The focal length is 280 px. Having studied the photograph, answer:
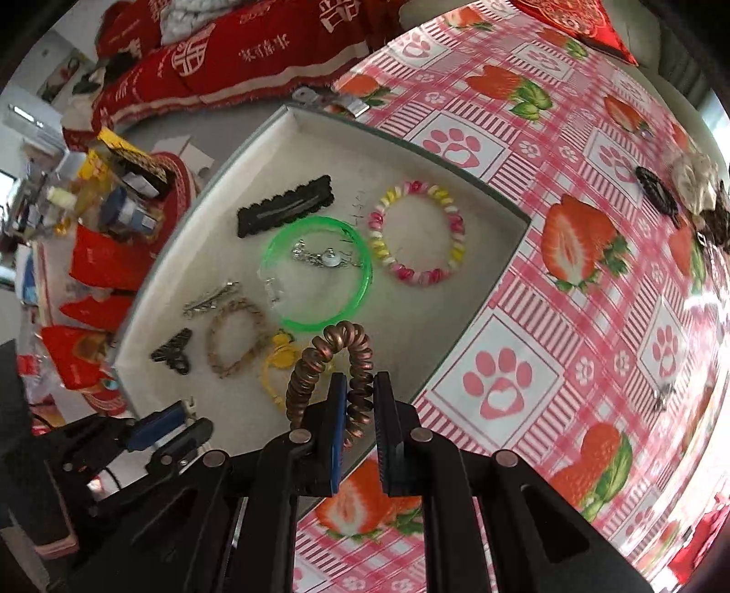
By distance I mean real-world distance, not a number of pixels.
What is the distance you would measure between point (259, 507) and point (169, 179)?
725 mm

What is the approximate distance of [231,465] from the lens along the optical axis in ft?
0.208

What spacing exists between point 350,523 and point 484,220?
23.2cm

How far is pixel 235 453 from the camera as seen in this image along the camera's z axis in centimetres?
18.3

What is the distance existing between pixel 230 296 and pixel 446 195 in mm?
171

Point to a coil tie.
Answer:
(333,361)

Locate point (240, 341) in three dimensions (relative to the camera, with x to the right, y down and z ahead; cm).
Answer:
(-8.5, 2.2, 19.2)

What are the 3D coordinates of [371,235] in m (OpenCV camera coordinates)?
(0.009, -0.050, 0.178)

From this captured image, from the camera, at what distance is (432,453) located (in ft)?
0.219

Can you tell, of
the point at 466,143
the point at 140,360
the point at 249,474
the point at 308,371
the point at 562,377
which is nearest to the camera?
the point at 249,474

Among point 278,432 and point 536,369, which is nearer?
point 536,369

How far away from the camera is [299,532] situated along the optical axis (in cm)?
17.0

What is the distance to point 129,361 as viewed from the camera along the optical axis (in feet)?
0.666

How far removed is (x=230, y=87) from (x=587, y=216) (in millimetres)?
1299

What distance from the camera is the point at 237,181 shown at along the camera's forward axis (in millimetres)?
203

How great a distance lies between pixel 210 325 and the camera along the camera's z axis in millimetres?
199

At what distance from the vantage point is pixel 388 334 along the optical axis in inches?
6.77

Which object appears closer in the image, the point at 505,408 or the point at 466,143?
the point at 505,408
